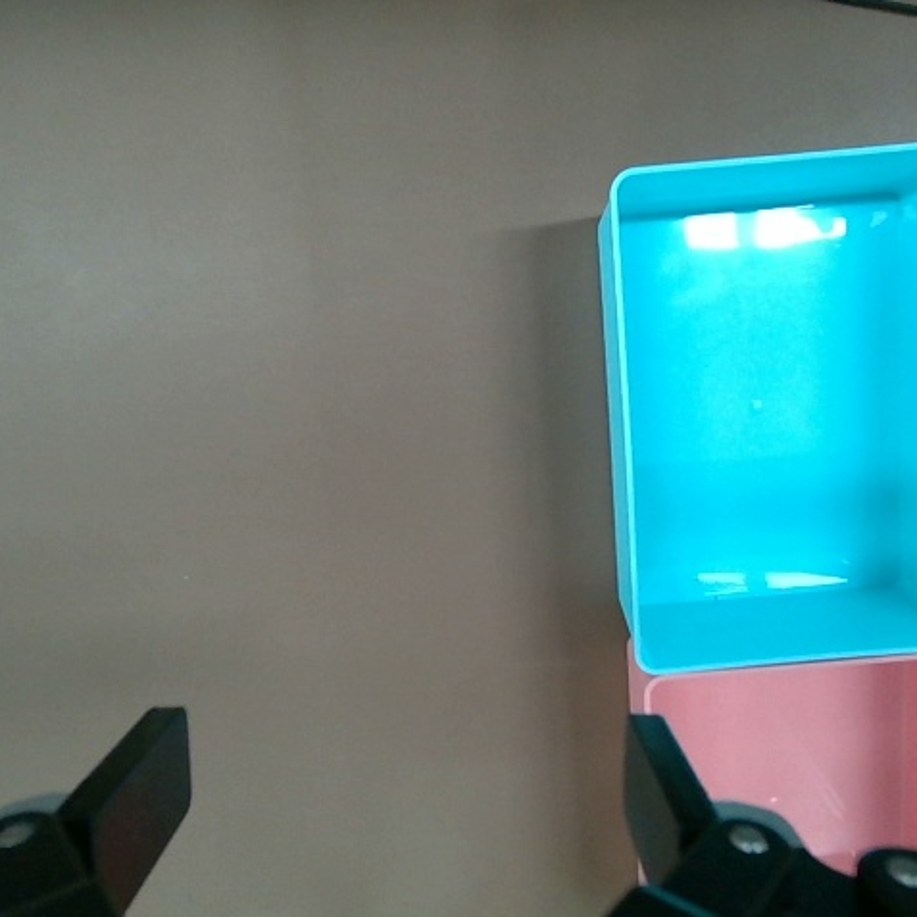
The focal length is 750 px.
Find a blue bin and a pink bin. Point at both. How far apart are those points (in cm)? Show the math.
Blue bin: at (806, 306), depth ≈ 55.2 cm
Pink bin: at (877, 752), depth ≈ 60.0 cm
Difference across the image ≈ 36.2 cm
Depth difference = 60.0 − 55.2 = 4.8 cm
Total distance = √(difference across the image² + depth difference²) = √(36.2² + 4.8²) = 36.5 cm
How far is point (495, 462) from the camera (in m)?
0.569
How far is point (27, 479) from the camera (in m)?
0.572
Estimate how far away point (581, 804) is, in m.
0.611
